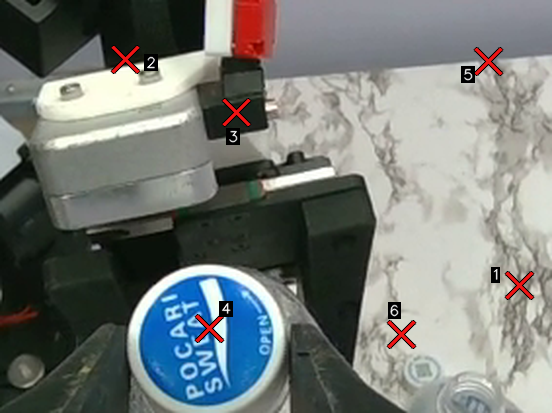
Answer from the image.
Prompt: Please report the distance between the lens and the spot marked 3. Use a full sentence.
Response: Seen from the camera, the spot marked 3 lies at a depth of 19 centimeters.

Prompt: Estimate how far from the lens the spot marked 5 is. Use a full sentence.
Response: Along the camera's viewing axis, the spot marked 5 is 81 centimeters out.

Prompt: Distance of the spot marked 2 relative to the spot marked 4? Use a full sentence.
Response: Measured in 3D, the distance from the spot marked 4 to the spot marked 2 is 17 centimeters.

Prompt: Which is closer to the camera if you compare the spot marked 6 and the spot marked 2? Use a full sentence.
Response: Between the spot marked 6 and the spot marked 2, the one that comes first in depth is the spot marked 2.

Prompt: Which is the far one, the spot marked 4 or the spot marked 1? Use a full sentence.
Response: Of the pair the spot marked 4 and the spot marked 1, the one farther out is the spot marked 1.

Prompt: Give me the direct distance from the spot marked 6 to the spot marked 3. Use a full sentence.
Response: As the crow flies, the spot marked 6 to the spot marked 3 is 44 centimeters.

